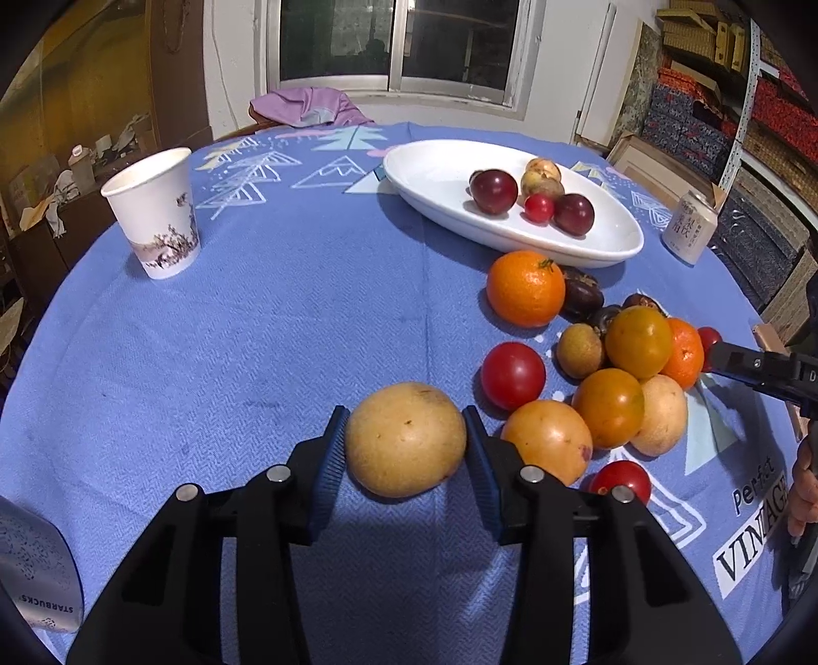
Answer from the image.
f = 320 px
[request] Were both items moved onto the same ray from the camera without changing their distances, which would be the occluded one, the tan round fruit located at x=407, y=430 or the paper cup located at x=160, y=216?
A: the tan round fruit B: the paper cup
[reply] B
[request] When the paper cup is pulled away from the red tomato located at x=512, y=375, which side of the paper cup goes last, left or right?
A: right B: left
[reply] A
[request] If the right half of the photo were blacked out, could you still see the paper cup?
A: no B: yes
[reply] B
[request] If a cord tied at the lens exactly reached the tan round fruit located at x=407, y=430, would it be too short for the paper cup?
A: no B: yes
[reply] B
